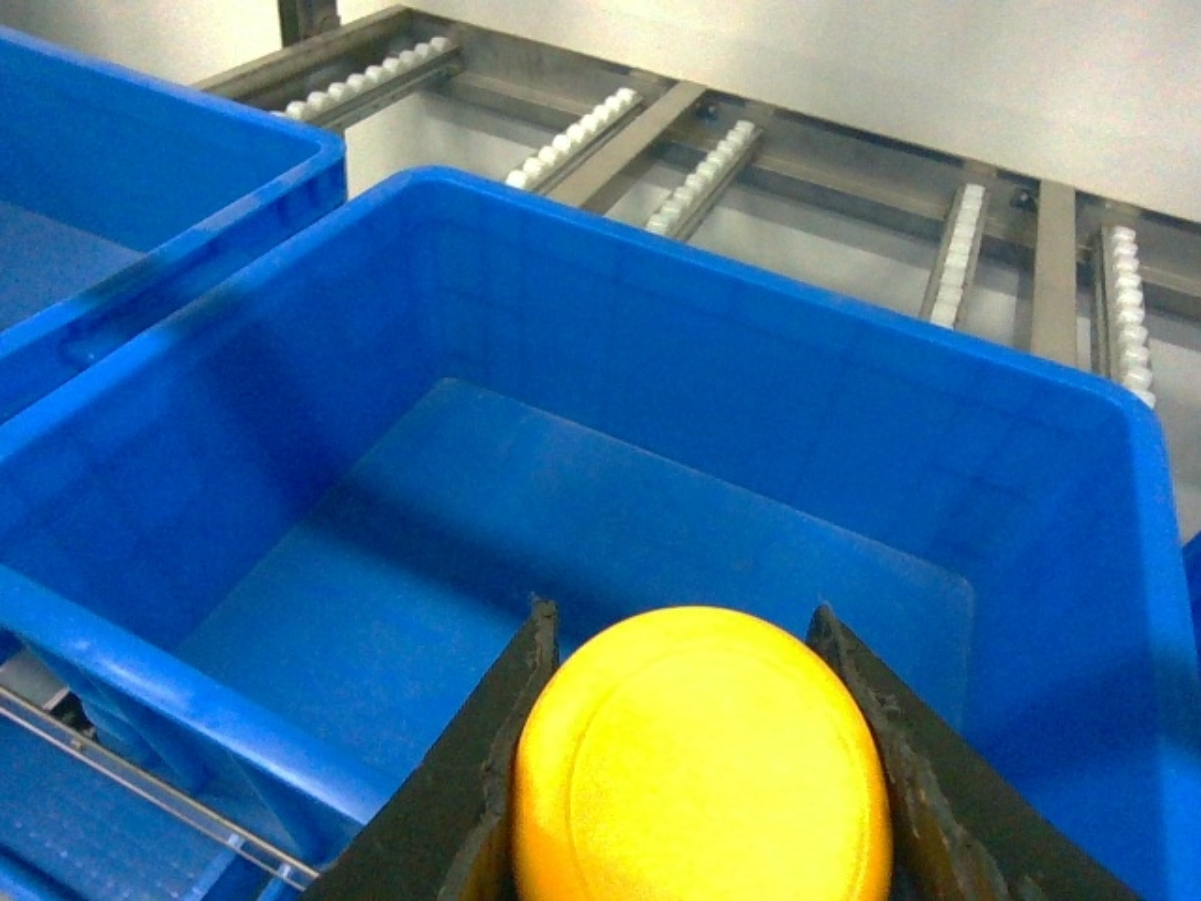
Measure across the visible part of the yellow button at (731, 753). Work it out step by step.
Physical size ≈ 3.4 cm
Endpoints: (518, 753), (875, 753)
Apparent size = 875 - 518 = 357 px
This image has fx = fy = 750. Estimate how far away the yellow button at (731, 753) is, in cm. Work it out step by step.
Depth = focal length × physical size / apparent size = 750 × 3.4 / 357 = 7.1 cm
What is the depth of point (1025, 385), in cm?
37.7
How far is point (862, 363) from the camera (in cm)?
40.5
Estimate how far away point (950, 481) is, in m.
0.431
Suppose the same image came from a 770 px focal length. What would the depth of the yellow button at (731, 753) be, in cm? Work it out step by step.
Depth = focal length × physical size / apparent size = 770 × 3.4 / 357 = 7.3 cm
